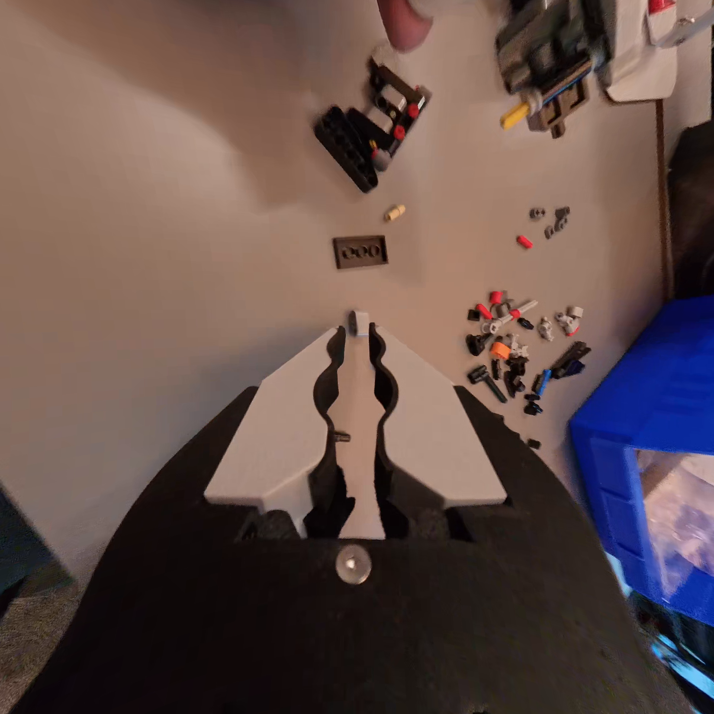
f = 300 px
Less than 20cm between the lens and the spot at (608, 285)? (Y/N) N
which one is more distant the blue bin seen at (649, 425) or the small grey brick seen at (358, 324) blue bin
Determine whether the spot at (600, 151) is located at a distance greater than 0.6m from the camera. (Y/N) N
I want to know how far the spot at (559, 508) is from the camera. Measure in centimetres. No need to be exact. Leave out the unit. 6
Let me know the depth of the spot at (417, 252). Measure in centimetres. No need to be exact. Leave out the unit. 19
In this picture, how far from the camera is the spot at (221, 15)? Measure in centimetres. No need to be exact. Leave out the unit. 13
